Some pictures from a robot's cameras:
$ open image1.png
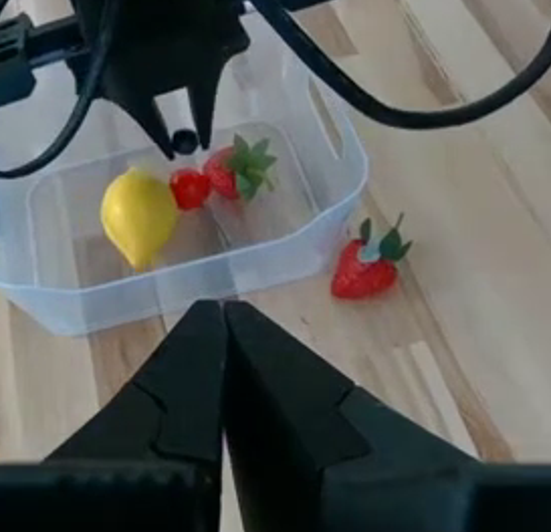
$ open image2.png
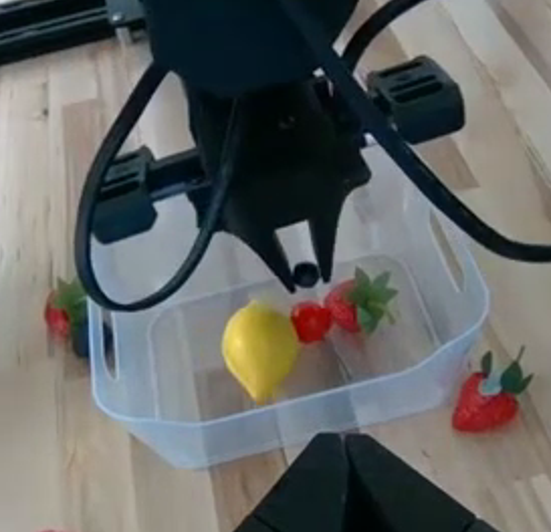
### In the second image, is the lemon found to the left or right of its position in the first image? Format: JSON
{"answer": "right"}

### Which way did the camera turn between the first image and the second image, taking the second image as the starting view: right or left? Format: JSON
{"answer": "right"}

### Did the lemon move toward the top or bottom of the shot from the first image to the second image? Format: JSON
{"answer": "bottom"}

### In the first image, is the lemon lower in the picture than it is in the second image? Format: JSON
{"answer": "no"}

